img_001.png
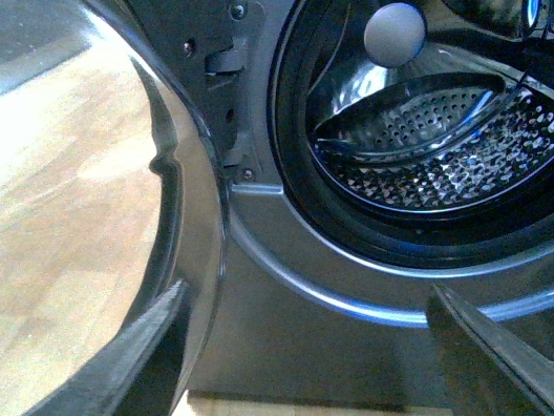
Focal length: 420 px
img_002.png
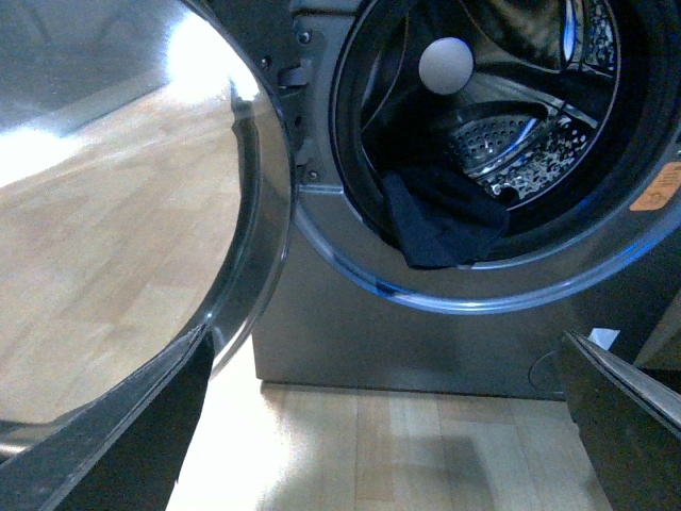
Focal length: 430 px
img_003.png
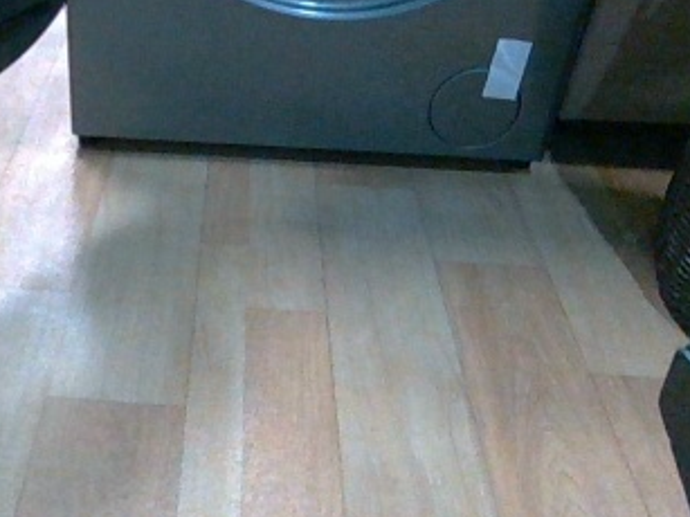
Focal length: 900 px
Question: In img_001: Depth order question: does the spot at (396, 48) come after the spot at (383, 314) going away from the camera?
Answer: yes

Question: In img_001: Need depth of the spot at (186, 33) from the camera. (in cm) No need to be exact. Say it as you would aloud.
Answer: twenty-seven centimetres

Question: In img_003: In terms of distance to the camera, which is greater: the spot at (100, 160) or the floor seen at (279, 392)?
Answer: the spot at (100, 160)

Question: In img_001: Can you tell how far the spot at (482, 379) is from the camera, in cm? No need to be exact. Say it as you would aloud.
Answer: eight centimetres

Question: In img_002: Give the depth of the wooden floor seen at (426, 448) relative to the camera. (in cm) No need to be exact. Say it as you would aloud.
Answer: sixty-nine centimetres

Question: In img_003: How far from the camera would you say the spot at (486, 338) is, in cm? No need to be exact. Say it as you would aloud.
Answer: ninety-five centimetres

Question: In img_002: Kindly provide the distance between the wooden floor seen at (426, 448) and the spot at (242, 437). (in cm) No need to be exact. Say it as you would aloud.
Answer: thirty centimetres

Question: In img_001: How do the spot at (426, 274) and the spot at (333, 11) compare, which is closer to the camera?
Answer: the spot at (333, 11)

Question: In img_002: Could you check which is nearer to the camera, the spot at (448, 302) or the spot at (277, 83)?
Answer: the spot at (277, 83)

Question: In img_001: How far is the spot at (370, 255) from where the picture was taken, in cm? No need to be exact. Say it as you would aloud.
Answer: forty-seven centimetres

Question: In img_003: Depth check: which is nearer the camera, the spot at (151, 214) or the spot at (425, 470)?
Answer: the spot at (425, 470)

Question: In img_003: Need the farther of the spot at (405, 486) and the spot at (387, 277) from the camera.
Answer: the spot at (387, 277)

